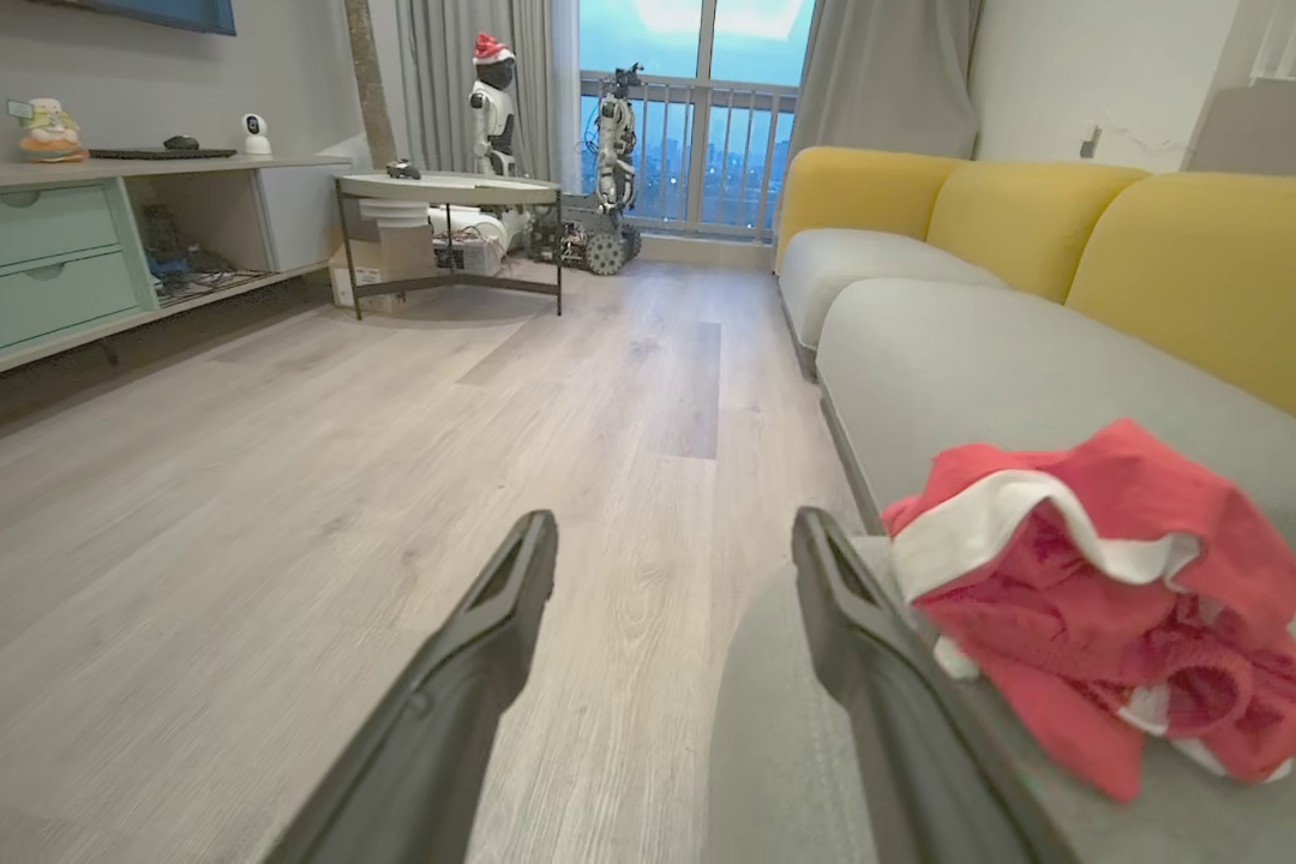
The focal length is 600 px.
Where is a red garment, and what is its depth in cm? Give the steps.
Pixel: (1079, 637)
Endpoints: (1011, 705), (1241, 494)
Size in pixels = sqrt((1241 - 1011)^2 + (705 - 494)^2) = 312 px
True size: about 13.9 cm
Distance = focal length * true size / size in pixels = 600 * 13.9 / 312 = 26.7 cm
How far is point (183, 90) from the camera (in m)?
1.914
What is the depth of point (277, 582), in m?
0.906
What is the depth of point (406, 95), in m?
3.078
